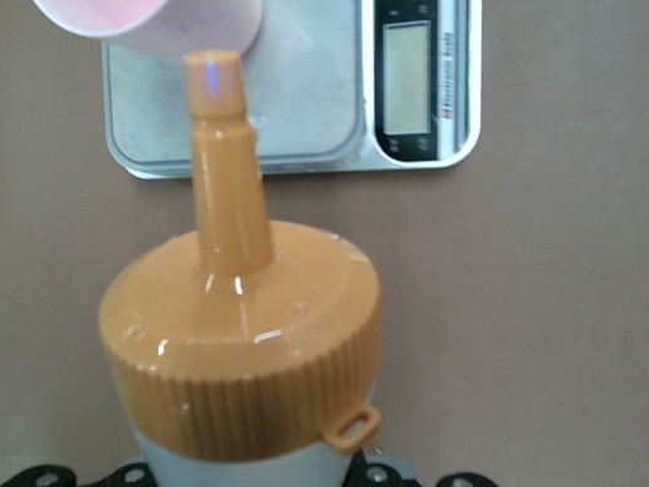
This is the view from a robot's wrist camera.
<question>For this image, determine the depth of the point at x=524, y=43. Use centimeters.</question>
<answer>~25.3 centimeters</answer>
<question>For this image, determine the depth of the narrow nozzle near x=223, y=141. Use centimeters.</question>
<answer>~7.6 centimeters</answer>
<question>For this image, determine the depth of the ribbed orange-yellow cap near x=241, y=353. Use centimeters.</question>
<answer>~7.3 centimeters</answer>
<question>For this image, determine the depth of the point at x=112, y=307. Use centimeters.</question>
<answer>~8.5 centimeters</answer>
<question>For this image, determine the depth of the point at x=39, y=269. Use centimeters.</question>
<answer>~33.4 centimeters</answer>
